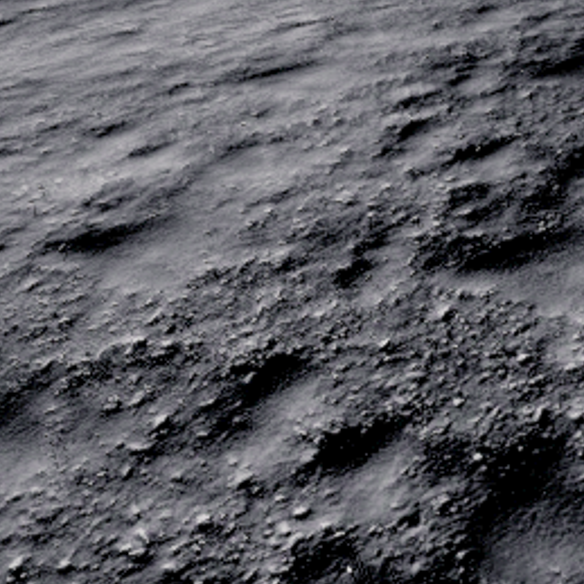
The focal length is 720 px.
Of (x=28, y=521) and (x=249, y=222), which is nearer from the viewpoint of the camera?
(x=28, y=521)

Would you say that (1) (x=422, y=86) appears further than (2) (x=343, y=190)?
Yes

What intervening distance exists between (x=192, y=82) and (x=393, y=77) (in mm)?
3045

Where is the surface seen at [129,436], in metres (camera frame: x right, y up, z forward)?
(-1.16, -1.10, 5.55)

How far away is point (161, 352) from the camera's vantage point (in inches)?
244

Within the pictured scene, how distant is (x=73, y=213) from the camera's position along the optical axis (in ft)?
28.4

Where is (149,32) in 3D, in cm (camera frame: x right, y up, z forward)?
(-229, 435, 1381)

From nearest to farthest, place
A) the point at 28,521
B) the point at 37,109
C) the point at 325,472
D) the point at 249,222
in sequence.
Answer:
the point at 325,472 < the point at 28,521 < the point at 249,222 < the point at 37,109

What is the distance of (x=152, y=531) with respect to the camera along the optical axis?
480cm

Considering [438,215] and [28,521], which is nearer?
[28,521]

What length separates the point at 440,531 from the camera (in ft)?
13.7

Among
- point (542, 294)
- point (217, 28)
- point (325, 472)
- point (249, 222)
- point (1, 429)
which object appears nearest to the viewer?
point (325, 472)

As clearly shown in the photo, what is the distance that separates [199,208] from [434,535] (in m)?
4.89

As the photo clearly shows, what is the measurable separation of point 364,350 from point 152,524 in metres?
1.98

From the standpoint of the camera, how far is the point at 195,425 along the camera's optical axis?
545 cm

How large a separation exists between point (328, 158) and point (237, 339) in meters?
3.05

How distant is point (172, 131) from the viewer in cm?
990

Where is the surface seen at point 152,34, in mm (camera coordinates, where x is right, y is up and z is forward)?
(-2230, 4276, 13664)

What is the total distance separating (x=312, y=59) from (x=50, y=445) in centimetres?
730

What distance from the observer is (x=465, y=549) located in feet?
13.2

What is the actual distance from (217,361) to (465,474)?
7.65 feet

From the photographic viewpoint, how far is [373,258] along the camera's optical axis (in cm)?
659

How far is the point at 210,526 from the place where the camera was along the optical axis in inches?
185
